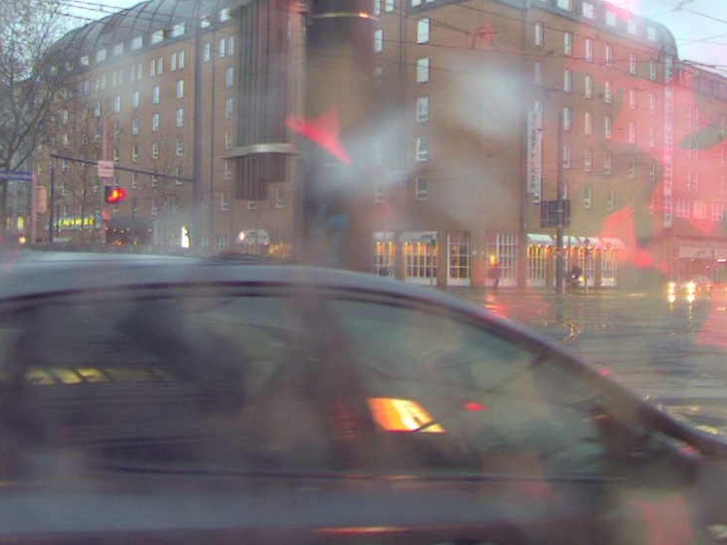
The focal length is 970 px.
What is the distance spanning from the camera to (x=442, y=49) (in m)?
71.2

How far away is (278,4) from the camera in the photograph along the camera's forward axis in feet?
19.5

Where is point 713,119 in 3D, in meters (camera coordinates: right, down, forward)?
(3.70, -1.63, 11.73)

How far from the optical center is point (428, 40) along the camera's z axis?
71856mm

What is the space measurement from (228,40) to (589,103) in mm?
79377

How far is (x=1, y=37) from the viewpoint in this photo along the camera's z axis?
33751 millimetres

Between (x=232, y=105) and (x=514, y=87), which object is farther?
(x=514, y=87)

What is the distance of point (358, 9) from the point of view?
241 inches

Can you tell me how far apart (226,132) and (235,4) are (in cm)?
78

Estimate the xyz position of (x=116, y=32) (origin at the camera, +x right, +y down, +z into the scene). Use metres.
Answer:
(-5.22, -4.92, 19.94)

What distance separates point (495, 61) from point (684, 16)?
200 feet

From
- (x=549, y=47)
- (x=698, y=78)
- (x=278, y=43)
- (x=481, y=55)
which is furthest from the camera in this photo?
(x=549, y=47)

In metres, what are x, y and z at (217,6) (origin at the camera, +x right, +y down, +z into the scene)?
(-0.90, -1.59, 5.95)

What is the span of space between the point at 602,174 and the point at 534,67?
12.5 metres

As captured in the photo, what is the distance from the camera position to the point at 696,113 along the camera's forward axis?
11.8 meters

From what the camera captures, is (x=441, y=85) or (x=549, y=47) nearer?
(x=441, y=85)

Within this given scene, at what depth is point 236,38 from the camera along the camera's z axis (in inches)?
235

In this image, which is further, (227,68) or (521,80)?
(521,80)

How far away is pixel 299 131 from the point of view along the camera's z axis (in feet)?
19.7

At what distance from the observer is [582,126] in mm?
81485

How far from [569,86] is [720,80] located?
7007cm

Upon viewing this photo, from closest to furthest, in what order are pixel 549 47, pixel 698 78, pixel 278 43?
1. pixel 278 43
2. pixel 698 78
3. pixel 549 47

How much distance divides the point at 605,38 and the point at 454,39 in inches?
750
